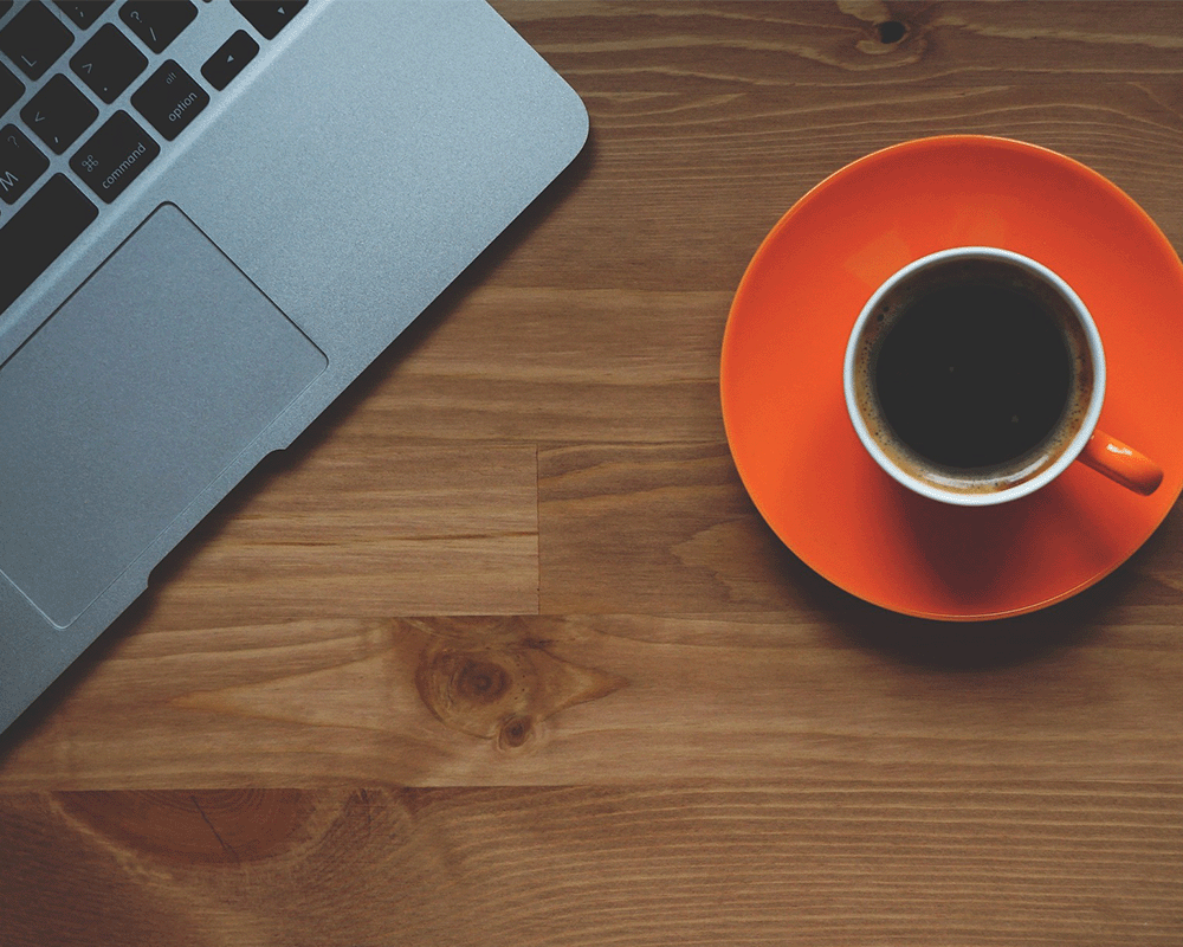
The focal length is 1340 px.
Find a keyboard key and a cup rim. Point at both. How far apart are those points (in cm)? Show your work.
Keyboard key: at (114, 156), depth ~ 34.1 cm
Cup rim: at (1067, 450), depth ~ 33.1 cm
Gap across the image ~ 25.1 cm
Depth gap = 34.1 - 33.1 = 1.0 cm
Straight-line distance = sqrt(gap across the image**2 + depth gap**2) = sqrt(25.1**2 + 1.0**2) = 25.1 cm
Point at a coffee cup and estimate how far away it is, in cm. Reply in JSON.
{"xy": [981, 381], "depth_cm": 35.6}
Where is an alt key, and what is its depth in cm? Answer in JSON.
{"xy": [169, 100], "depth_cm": 34.2}
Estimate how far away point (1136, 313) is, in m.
0.351
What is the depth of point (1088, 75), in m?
0.371
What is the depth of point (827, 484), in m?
0.361
